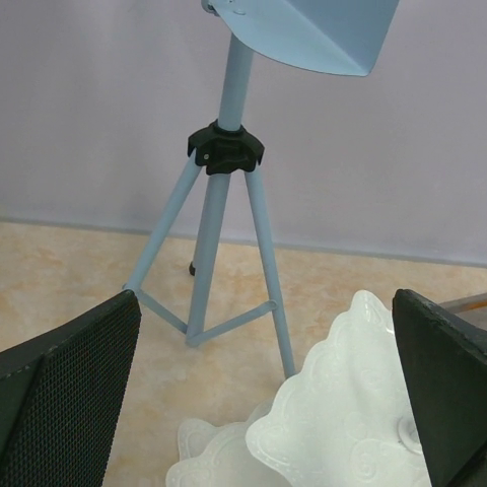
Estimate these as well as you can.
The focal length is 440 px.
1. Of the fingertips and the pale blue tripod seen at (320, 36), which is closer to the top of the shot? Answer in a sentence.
The pale blue tripod seen at (320, 36) is nearer the top of the shot than the fingertips.
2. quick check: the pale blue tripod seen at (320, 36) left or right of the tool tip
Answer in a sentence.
The pale blue tripod seen at (320, 36) lies to the gripper's right.
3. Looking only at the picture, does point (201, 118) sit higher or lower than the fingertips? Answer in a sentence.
Point (201, 118) is higher in the picture.
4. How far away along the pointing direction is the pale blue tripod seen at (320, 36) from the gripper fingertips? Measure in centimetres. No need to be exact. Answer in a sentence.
Projected onto the approach axis, the distance from the fingertips to the pale blue tripod seen at (320, 36) comes to 8 cm.
